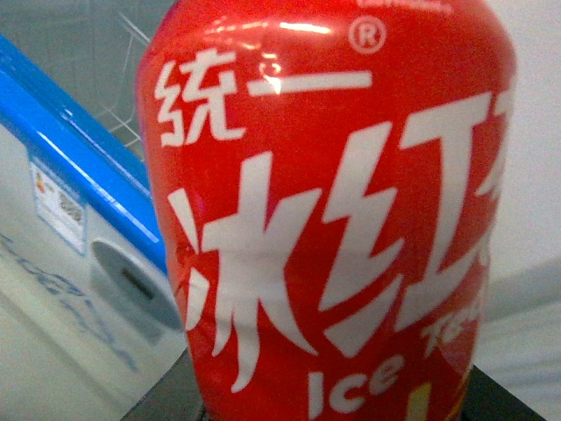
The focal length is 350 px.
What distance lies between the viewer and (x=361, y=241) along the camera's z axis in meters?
0.09

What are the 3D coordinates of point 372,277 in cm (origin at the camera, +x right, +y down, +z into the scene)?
(2.3, 1.6, 8.8)

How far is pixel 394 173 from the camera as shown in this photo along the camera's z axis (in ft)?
0.29

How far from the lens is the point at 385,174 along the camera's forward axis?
3.48 inches

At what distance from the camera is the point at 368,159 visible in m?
0.09

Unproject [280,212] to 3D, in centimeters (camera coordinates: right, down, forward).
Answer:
(0.0, 0.0, 8.4)

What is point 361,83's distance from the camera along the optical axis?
8.5 centimetres

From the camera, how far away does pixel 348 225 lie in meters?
0.09

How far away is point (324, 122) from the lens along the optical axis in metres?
0.09

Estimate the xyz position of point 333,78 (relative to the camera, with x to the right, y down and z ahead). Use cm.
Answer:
(1.3, -3.3, 8.4)

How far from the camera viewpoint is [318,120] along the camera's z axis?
0.282 feet

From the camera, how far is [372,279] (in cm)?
8.8

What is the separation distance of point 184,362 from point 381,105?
0.07 metres
